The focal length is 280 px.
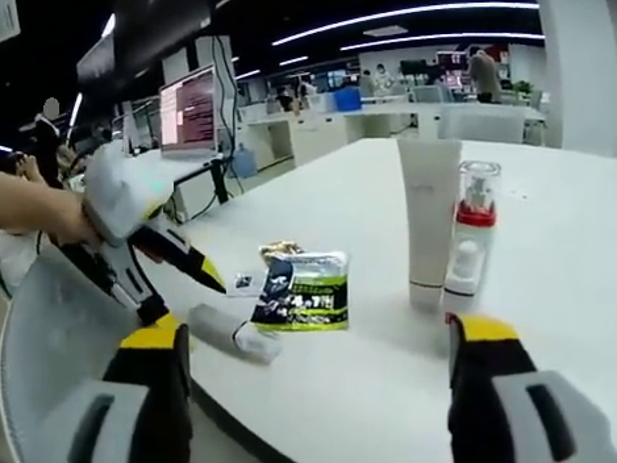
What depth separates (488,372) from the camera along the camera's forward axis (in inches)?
2.52

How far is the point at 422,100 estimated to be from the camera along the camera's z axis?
3.035m

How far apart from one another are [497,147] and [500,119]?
0.855 ft

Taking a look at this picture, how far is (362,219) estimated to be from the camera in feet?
1.686

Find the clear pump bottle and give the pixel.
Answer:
(471, 234)

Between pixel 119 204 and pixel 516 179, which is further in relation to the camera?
pixel 516 179

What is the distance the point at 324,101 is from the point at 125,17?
2546 mm

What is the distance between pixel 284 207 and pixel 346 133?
2297 millimetres

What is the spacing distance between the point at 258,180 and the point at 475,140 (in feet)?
8.849

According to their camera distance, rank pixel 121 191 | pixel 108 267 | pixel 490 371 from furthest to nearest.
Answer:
pixel 108 267 → pixel 121 191 → pixel 490 371

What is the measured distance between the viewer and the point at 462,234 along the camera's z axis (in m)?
0.217

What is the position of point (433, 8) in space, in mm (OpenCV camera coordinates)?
(1980, -3478, 2965)

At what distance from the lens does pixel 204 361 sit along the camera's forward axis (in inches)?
10.68

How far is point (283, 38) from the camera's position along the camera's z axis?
4.366 meters

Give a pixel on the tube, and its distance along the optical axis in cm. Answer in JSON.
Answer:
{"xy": [429, 222], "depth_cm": 24.6}

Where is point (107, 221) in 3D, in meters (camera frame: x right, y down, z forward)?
(-0.171, -0.003, 0.189)

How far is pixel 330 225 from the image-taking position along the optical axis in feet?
1.691

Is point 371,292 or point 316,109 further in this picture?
point 316,109

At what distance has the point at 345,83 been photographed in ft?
15.598
